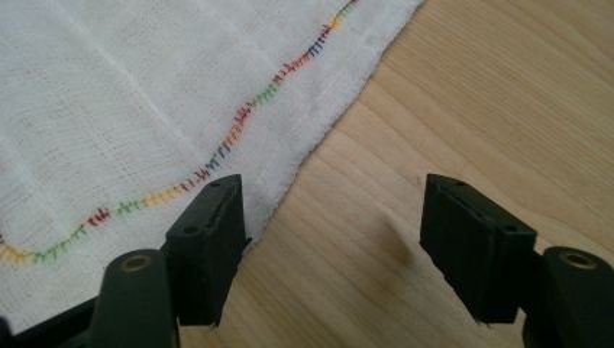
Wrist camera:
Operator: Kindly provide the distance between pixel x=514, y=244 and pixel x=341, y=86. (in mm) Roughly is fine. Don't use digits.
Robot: ninety-five millimetres
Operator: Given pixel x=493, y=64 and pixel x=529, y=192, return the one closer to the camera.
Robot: pixel x=529, y=192
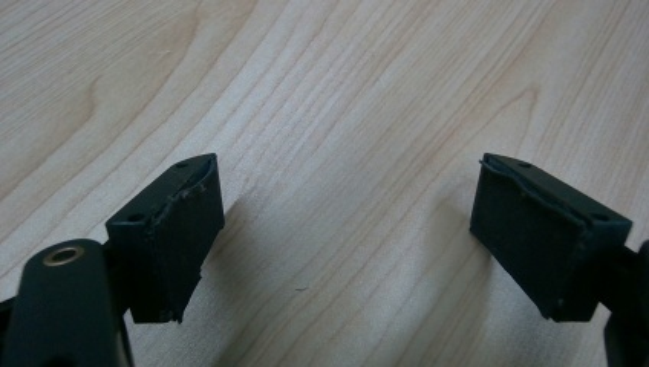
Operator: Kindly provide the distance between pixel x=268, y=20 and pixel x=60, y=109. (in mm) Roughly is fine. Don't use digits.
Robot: eighty-six millimetres
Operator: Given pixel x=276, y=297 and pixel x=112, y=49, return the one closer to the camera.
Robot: pixel x=276, y=297
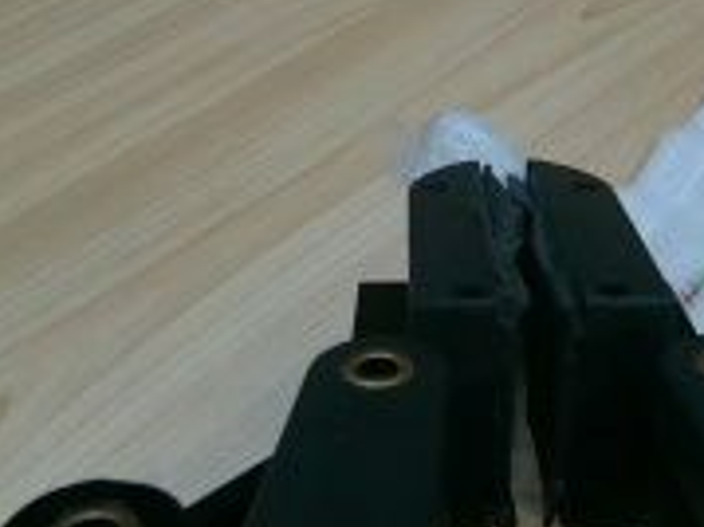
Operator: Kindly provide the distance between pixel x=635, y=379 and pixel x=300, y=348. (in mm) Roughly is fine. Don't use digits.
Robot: one hundred four millimetres
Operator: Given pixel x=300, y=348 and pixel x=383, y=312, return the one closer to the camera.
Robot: pixel x=383, y=312
